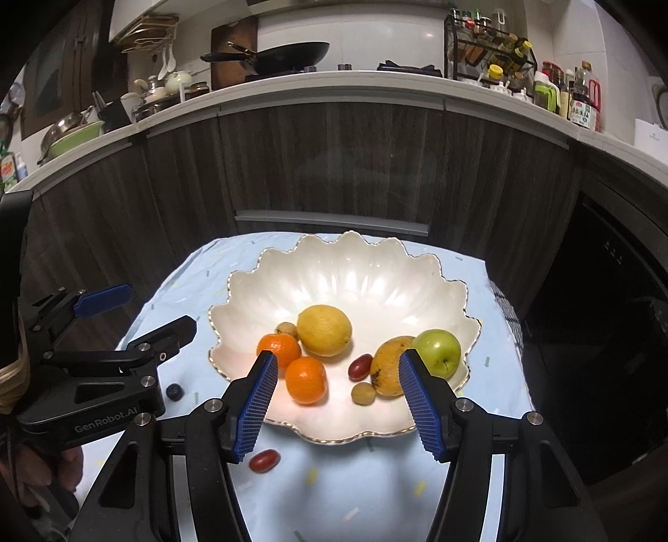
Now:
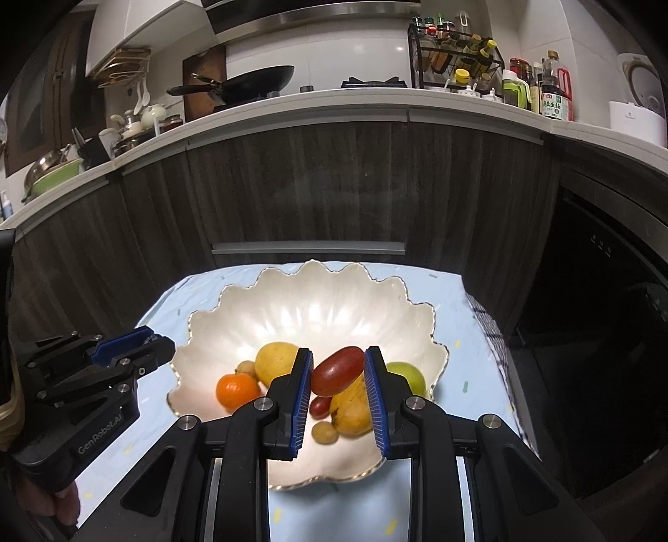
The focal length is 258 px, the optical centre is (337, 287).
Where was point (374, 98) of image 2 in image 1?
[413, 84]
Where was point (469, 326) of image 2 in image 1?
[491, 308]
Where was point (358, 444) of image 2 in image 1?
[395, 406]
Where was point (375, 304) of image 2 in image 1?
[409, 278]
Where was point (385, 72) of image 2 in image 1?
[421, 59]
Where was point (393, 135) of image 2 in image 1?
[428, 122]
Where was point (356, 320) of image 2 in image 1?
[390, 291]
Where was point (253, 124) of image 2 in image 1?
[289, 96]
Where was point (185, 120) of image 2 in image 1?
[211, 87]
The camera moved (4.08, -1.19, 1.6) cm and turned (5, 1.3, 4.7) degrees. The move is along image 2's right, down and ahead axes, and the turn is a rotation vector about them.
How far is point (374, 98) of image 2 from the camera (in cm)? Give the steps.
In image 1: (413, 84)
Lens distortion: too large to triangulate
Estimated depth ≈ 42.5 cm
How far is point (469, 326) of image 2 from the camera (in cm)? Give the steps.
In image 1: (491, 308)
Lens distortion: too large to triangulate
Estimated depth ≈ 30.6 cm
